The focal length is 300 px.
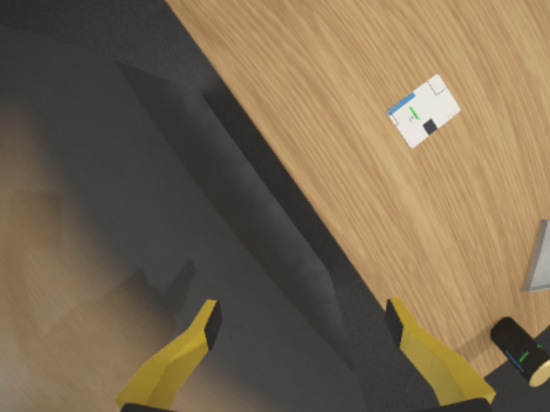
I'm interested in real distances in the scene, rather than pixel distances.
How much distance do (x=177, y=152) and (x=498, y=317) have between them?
2.167ft

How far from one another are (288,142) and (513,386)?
2.603 meters

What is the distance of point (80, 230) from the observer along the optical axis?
9.09 inches

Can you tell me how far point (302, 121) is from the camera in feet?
1.036

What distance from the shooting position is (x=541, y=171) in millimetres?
304

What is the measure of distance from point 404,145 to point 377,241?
0.400 ft

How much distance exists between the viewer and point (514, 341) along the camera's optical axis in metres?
0.307

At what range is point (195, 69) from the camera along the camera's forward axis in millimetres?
1088

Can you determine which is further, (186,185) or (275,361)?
(186,185)

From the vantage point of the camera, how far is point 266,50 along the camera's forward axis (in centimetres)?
29.9

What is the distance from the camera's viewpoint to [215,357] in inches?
11.33

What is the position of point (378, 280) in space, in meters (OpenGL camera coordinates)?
(0.133, -0.096, -0.356)

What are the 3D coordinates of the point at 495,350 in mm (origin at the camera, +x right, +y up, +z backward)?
(395, -263, -381)

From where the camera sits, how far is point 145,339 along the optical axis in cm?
22.4

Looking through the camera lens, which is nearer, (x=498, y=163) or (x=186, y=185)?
(x=498, y=163)

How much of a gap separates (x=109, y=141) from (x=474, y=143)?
47.8 cm

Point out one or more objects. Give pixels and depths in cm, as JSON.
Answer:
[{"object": "can", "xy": [523, 352], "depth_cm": 28.1}, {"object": "card", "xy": [423, 110], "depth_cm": 30.2}]

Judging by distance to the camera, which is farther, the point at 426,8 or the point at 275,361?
the point at 275,361
